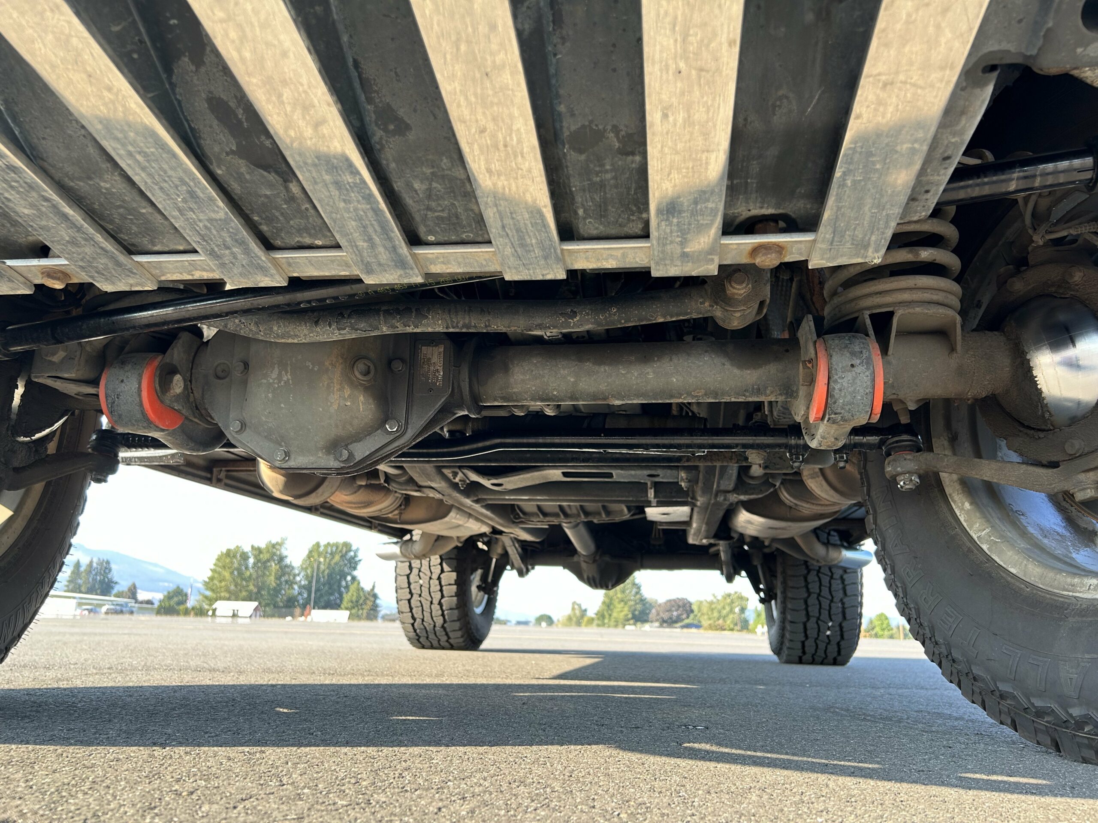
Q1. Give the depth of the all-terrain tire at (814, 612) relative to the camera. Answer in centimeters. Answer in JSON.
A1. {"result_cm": 378.5}

